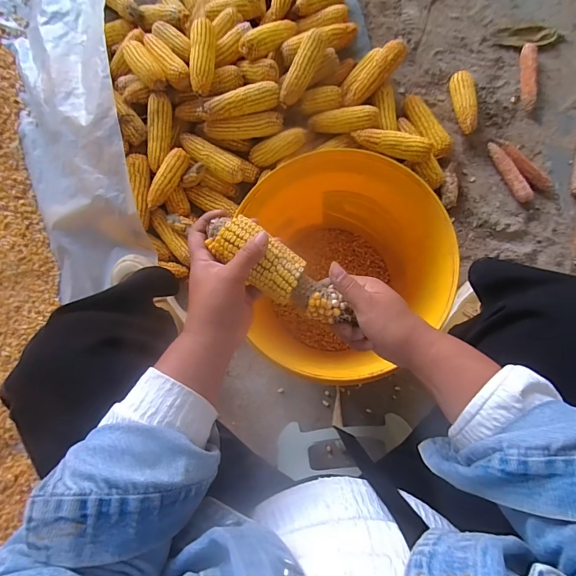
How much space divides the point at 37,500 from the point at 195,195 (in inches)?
26.87

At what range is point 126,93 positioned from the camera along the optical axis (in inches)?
31.42

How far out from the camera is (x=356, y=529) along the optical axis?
0.910ft

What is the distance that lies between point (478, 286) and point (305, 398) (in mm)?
407

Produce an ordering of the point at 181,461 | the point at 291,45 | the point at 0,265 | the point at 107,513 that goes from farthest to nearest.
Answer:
the point at 0,265 > the point at 291,45 > the point at 181,461 > the point at 107,513

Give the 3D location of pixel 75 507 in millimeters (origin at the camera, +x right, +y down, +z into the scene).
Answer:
(-144, 148, 246)

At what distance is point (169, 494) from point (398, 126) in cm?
81.6

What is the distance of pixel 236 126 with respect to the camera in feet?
2.590

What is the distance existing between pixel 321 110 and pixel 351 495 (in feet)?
2.378

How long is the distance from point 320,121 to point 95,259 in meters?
0.590

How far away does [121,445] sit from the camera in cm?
28.1

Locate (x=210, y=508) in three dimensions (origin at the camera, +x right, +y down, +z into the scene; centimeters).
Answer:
(-6.8, 19.4, 32.0)

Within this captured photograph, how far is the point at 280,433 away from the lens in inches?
30.35

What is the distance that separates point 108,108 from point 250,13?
15.69 inches

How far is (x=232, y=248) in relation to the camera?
35.2 centimetres

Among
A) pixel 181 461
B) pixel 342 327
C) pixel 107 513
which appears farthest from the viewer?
pixel 342 327

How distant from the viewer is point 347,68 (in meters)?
0.834

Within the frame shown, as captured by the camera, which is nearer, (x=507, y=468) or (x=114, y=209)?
(x=507, y=468)

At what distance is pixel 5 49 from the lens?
946mm

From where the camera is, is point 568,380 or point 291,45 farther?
point 291,45

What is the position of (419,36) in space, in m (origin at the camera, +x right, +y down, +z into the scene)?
(0.316, -0.607, 0.877)

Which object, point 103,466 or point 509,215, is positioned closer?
point 103,466

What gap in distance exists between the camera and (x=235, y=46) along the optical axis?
2.658 feet
